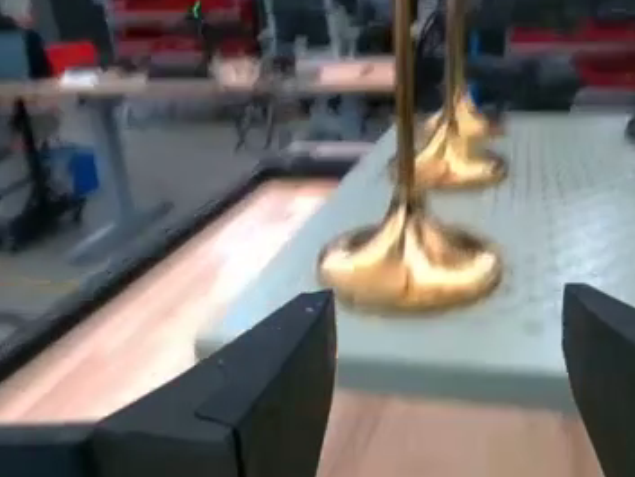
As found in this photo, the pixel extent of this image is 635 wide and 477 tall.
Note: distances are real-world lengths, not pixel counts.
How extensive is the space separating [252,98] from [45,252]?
1349 millimetres

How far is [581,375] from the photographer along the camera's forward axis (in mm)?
92

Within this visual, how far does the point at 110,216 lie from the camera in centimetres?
313.5

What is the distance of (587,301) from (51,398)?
415 mm

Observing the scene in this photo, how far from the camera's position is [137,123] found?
16.810ft

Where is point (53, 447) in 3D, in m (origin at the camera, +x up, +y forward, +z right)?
(-0.013, 0.038, -0.016)

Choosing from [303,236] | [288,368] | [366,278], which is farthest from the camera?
[303,236]

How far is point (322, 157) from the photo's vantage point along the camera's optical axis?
0.856 m

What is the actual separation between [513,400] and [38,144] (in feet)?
10.435

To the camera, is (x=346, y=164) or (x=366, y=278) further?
(x=346, y=164)

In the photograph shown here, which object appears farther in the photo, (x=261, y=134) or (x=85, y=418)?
(x=261, y=134)

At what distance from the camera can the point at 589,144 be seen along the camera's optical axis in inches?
13.72

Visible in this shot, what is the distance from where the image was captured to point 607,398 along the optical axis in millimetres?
83

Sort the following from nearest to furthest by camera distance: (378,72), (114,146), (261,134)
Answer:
(378,72) < (114,146) < (261,134)

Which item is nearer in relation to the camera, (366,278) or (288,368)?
(288,368)

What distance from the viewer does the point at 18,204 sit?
286.7 cm

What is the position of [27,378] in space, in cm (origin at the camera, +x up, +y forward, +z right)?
(-9.9, 45.1, -20.3)

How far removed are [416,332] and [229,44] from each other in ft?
9.516

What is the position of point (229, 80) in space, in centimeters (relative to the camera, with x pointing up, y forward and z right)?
(59.1, 221.0, -32.1)

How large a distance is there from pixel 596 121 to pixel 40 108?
9.975ft

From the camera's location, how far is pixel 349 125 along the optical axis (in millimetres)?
2387

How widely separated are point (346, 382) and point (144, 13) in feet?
17.123

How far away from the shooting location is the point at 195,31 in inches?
107.23
